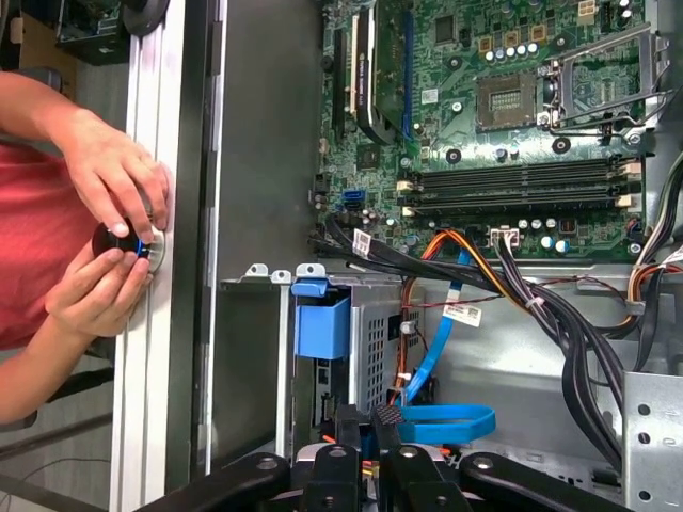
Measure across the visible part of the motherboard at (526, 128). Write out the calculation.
Actual size ≈ 24.4 cm
Edges: (321, 123), (644, 132)
Apparent size = √((644 − 321)² + (132 − 123)²) = 323 px
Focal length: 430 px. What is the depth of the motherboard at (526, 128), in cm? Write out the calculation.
Depth = focal length × actual size ÷ apparent size = 430 × 24.4 ÷ 323 = 32.5 cm
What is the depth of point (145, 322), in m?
0.500
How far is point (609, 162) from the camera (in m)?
0.274
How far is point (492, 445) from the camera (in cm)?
32.3
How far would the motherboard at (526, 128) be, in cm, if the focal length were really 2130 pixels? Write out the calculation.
Depth = focal length × actual size ÷ apparent size = 2130 × 24.4 ÷ 323 = 160.9 cm
